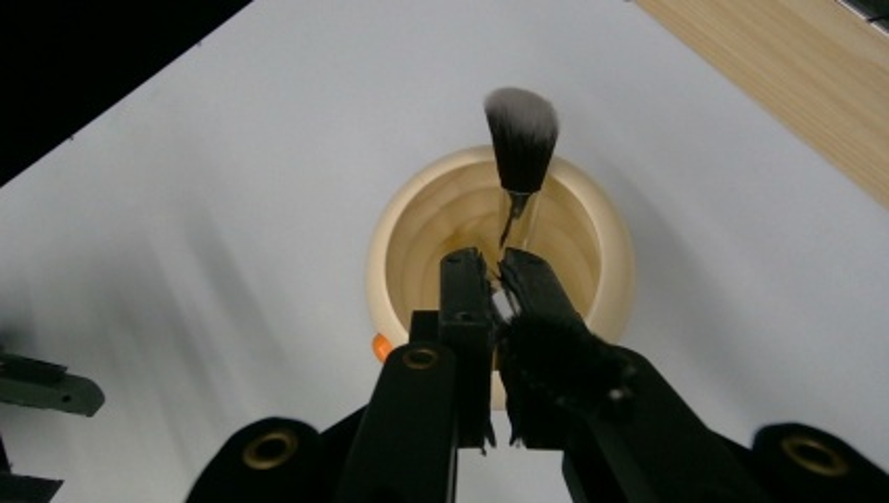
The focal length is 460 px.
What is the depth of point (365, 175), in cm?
29.9
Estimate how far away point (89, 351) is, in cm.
30.7
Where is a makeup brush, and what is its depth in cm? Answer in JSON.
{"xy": [523, 122], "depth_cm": 14.6}
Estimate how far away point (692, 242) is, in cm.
24.4
